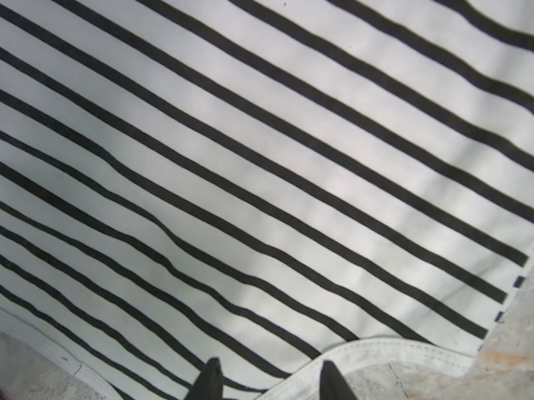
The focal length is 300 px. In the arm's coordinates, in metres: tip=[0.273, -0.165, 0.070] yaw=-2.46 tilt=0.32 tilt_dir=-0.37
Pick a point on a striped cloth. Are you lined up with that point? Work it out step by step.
Striped cloth: pixel (253, 148)
Going straight down, the gripper lands at: (286, 281)
Error right in the image ≈ -0.017 m
Error up in the image ≈ 0.065 m
Image right, in the arm's axes = (cos(yaw), sin(yaw)) = (cos(-2.46), sin(-2.46)) = (-0.777, -0.630)
Image up, in the arm's axes = (-sin(yaw), cos(yaw)) = (0.630, -0.777)
Move = error right · image right + error up · image up = -0.017 · (-0.777, -0.630) + 0.065 · (0.630, -0.777) = (0.054, -0.040) m
New position = tip + move = (0.273, -0.165) + (0.054, -0.040) = (0.327, -0.205) m
Length of the move = √(0.054² + (-0.040)²) = 0.067 m
Lined up (within 0.02 m)? 0.067 ≥ 0.02, so no
